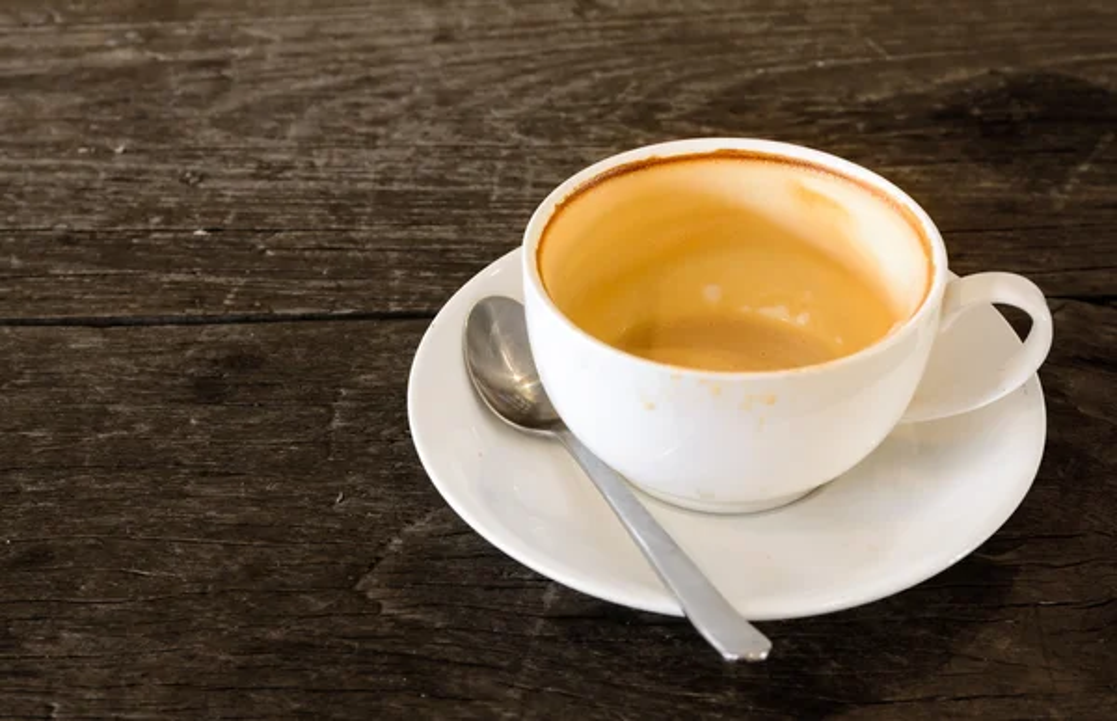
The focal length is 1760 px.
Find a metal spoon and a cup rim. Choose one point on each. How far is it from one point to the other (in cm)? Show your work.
Metal spoon: at (537, 416), depth: about 42.1 cm
Cup rim: at (754, 149), depth: about 43.0 cm
Gap across the image: about 8.4 cm
Depth gap = 43.0 - 42.1 = 0.9 cm
Distance = sqrt(gap across the image^2 + depth gap^2) = sqrt(8.4^2 + 0.9^2) = 8.4 cm
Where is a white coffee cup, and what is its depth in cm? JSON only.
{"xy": [762, 407], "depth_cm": 36.4}
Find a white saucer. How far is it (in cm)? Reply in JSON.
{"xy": [738, 554], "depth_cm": 38.5}
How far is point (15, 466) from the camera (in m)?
0.437
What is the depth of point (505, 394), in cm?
42.6
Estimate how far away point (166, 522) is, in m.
0.418
